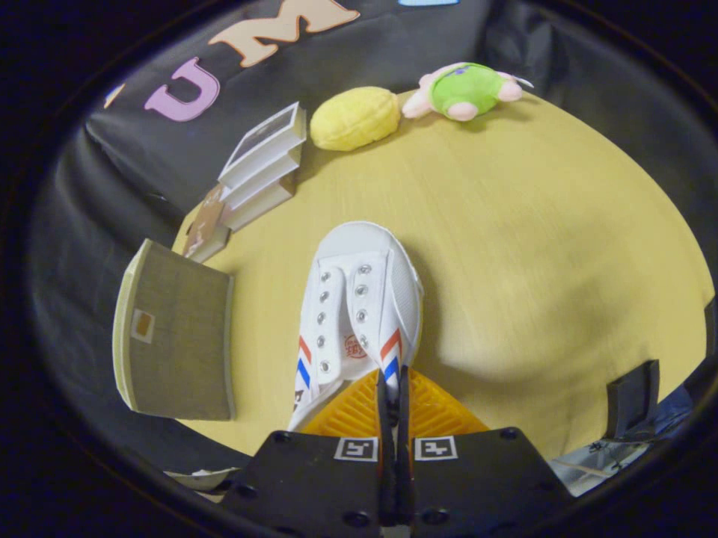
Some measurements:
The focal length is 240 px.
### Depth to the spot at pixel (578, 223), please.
Approx. 172 millimeters.

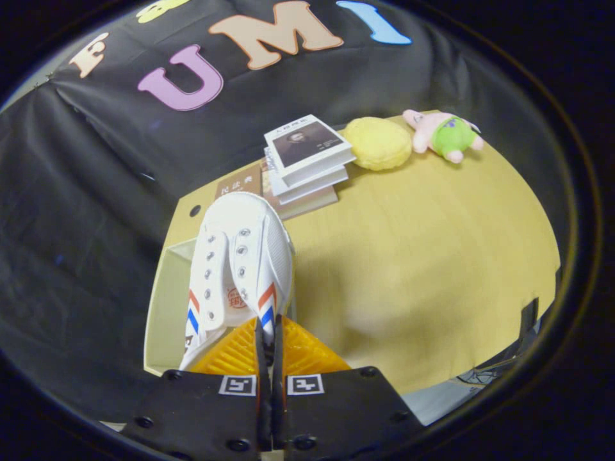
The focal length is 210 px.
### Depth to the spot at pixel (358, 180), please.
Approx. 492 millimeters.

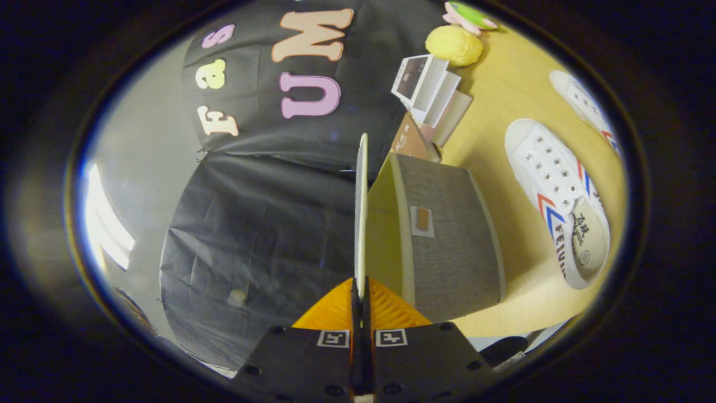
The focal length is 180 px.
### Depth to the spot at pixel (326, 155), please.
Approx. 1067 millimeters.

